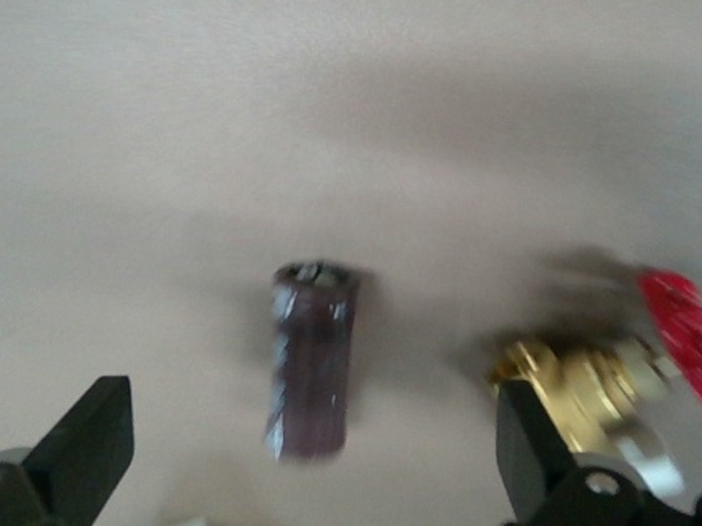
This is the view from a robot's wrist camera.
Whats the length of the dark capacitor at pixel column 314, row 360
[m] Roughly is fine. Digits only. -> 0.07
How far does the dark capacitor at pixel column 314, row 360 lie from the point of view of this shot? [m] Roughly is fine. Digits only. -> 0.20
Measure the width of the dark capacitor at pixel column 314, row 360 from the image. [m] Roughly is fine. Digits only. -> 0.03
